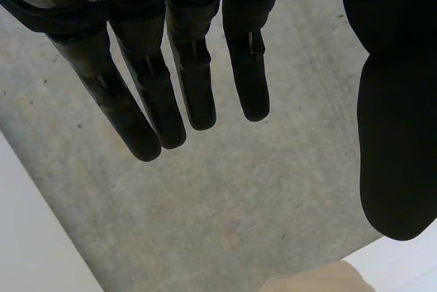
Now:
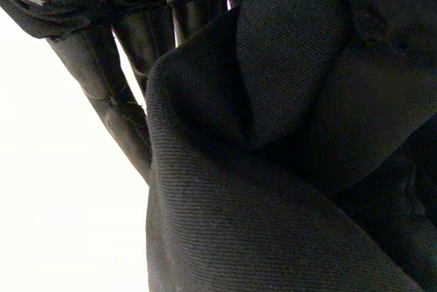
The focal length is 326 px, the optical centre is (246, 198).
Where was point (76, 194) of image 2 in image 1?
[263, 166]
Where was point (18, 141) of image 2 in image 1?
[228, 109]
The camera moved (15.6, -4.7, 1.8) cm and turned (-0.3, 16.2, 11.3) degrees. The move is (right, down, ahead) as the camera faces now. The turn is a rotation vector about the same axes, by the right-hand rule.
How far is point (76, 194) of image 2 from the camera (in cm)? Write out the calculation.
In image 1: (263, 166)
Lens distortion: small
Without the rotation = (263, 166) rotated by (0.3, -16.2, -11.3) degrees = (163, 170)
Disparity in x = 163 - 76 = 87 px
Pixels from centre = 163 - 246 = -83 px
Depth = (focal length × move right - pixels from centre × move ahead) / disparity = (326 × 15.6 - (-83) × 1.8) / 87 = (5085.6 - (-149.4)) / 87 = 5235 / 87 = 60.2 cm
